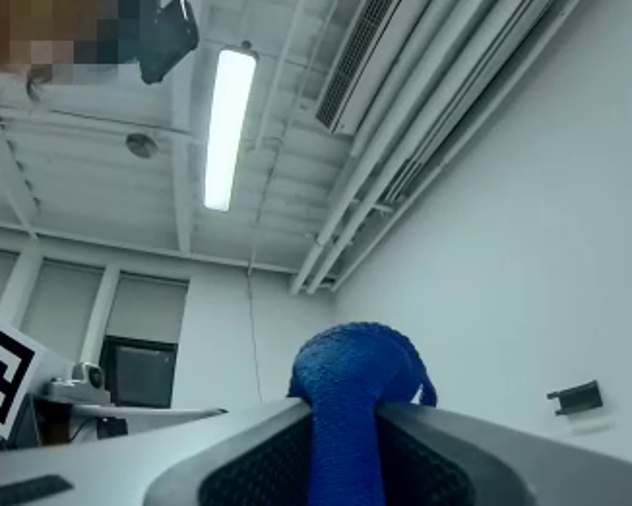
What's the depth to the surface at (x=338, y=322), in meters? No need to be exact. 3.10 m
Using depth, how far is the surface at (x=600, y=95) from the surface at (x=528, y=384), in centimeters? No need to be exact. 127 cm
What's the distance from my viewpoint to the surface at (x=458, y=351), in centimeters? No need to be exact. 142 cm
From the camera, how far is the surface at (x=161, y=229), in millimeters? 2762 mm
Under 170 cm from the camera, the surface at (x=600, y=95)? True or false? True
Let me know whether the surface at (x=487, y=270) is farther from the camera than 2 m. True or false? False
